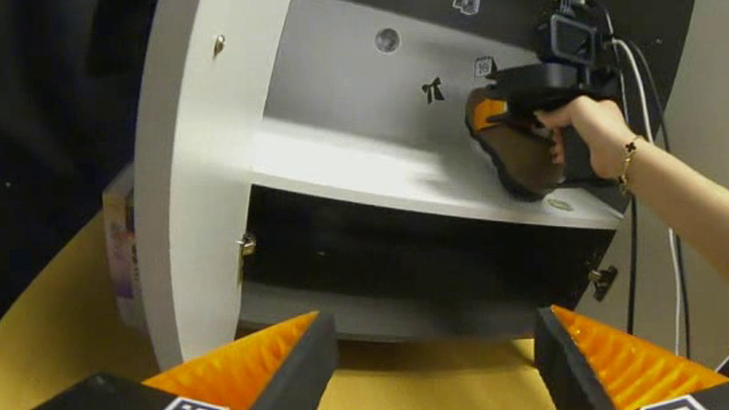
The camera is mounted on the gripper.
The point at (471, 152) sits 66.0 centimetres from the camera.
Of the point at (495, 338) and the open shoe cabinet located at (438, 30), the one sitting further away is the open shoe cabinet located at (438, 30).
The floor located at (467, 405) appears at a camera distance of 53.4 centimetres.
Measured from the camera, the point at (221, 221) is 27.8 centimetres away.
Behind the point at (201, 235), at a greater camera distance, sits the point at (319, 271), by 36.6 centimetres.
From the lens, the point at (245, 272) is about 54.0 centimetres away.
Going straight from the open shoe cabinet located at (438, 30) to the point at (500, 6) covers 11.2 centimetres.
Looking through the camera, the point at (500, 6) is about 58.1 centimetres away.
